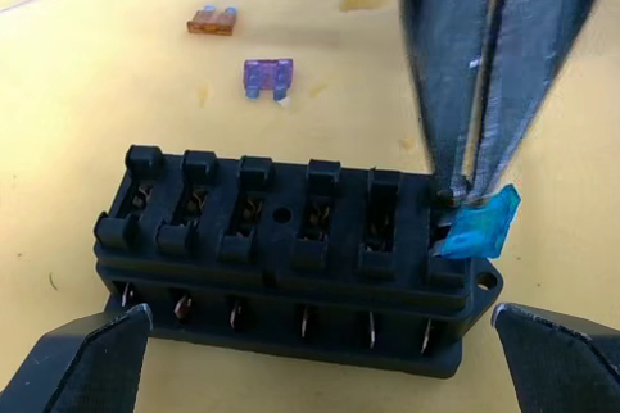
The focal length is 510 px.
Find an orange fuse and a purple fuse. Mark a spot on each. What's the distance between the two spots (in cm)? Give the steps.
Orange fuse: at (213, 22), depth ≈ 21.6 cm
Purple fuse: at (266, 78), depth ≈ 19.2 cm
Difference in the image plane ≈ 4.1 cm
Depth difference = 21.6 − 19.2 = 2.4 cm
Straight-line distance = √(difference in the image plane² + depth difference²) = √(4.1² + 2.4²) = 4.8 cm
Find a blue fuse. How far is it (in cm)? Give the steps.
Location: (480, 225)
Opposite edges: (462, 258), (511, 184)
Size in pixels = √((511 − 462)² + (258 − 184)²) = 89 px
Real size ≈ 1.7 cm
Distance from the camera = focal length × real size ÷ size in pixels = 510 × 1.7 ÷ 89 = 9.7 cm
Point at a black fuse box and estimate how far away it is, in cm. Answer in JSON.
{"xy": [289, 249], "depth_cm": 12.1}
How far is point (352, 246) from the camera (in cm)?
12.0
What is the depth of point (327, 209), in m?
0.128
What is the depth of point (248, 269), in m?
0.120
